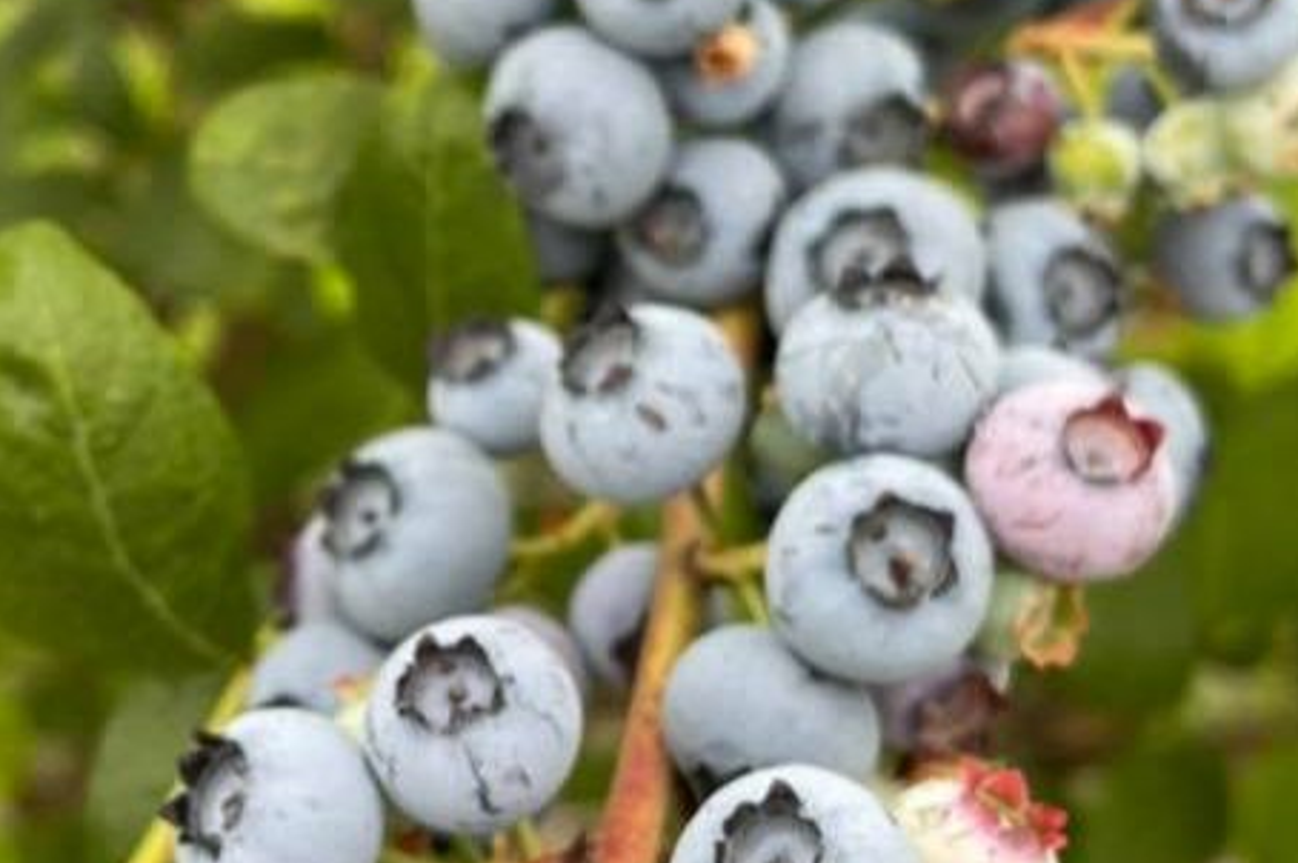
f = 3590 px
camera-nearest of the spot at pixel column 7, row 372 and the pink unripe berry at column 1070, row 481: The pink unripe berry at column 1070, row 481
lens-to-berry stem at column 627, row 847 distance: 213 mm
Distance (the berry stem at column 627, row 847, the pink unripe berry at column 1070, row 481): 36 mm
sensor-to-spot at pixel column 461, row 778 distance: 209 mm
